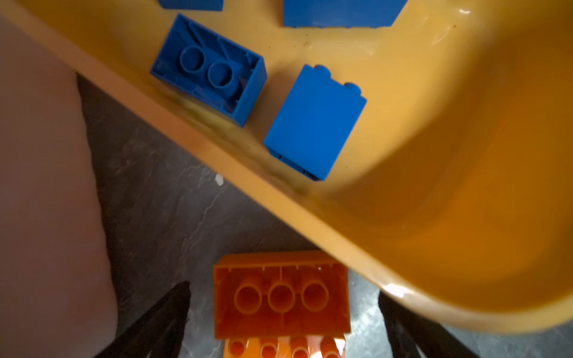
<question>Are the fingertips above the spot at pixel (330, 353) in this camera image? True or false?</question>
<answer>True.</answer>
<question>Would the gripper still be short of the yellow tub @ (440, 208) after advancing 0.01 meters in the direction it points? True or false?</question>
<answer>True</answer>
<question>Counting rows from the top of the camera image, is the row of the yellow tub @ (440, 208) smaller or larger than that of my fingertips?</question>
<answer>The row number is smaller for the yellow tub @ (440, 208).</answer>
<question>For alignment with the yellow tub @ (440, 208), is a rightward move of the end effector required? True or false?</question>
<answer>True</answer>
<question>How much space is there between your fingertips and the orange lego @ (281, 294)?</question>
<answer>0.6 centimeters away.</answer>
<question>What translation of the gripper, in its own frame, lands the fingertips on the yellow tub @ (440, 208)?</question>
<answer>The gripper should go 8.6 centimeters right, 2.5 centimeters up and 2.9 centimeters forward.</answer>
